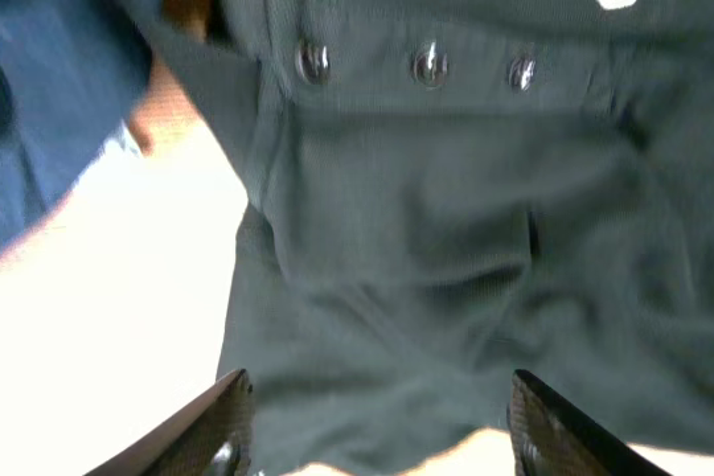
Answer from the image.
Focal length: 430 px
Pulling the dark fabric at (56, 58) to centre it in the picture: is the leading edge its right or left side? right
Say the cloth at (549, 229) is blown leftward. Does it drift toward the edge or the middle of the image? the middle
